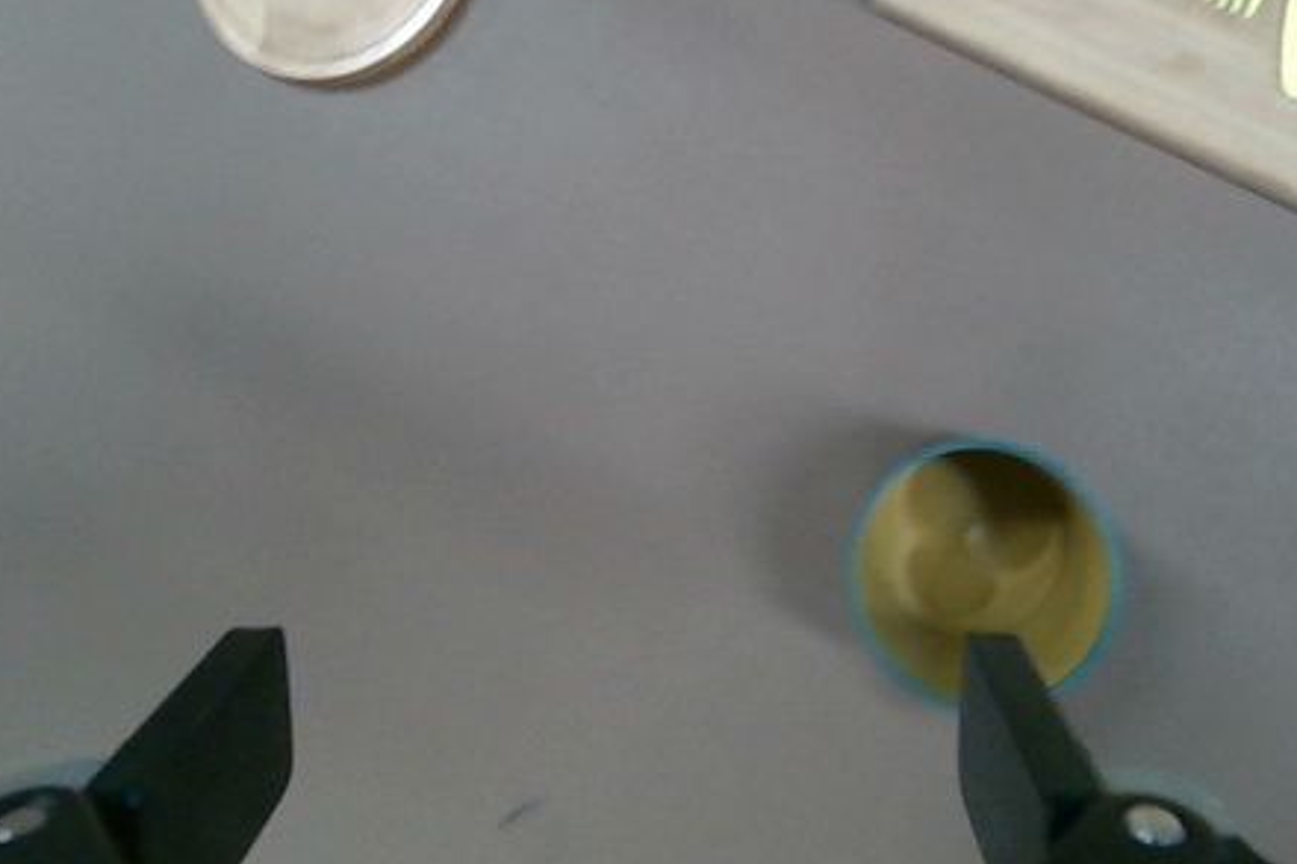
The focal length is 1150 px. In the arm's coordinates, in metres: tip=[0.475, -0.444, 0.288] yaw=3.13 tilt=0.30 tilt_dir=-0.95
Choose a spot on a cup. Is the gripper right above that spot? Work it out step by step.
Cup: at (977, 535)
Where the gripper would land: (808, 532)
Error right in the image: about 0.064 m
Error up in the image: about -0.001 m
Image right, in the arm's axes = (cos(yaw), sin(yaw)) = (cos(3.13), sin(3.13)) = (-1.000, 0.012)
Image up, in the arm's axes = (-sin(yaw), cos(yaw)) = (-0.012, -1.000)
Move = error right * image right + error up * image up = 0.064 * (-1.000, 0.012) + (-0.001) * (-0.012, -1.000) = (-0.064, 0.002) m
Target = tip + move = (0.475, -0.444) + (-0.064, 0.002) = (0.411, -0.442) m
Length of the move = sqrt((-0.064)^2 + 0.002^2) = 0.064 m
Lined up (within 0.02 m)? 0.064 >= 0.02, so no
